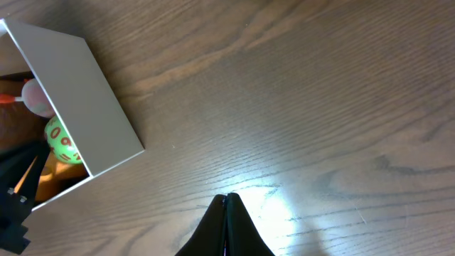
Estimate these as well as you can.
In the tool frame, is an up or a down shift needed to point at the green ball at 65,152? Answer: Down
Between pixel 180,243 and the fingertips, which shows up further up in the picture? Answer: The fingertips
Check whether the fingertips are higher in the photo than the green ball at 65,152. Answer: No
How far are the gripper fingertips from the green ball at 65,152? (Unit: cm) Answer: Roughly 24.6cm
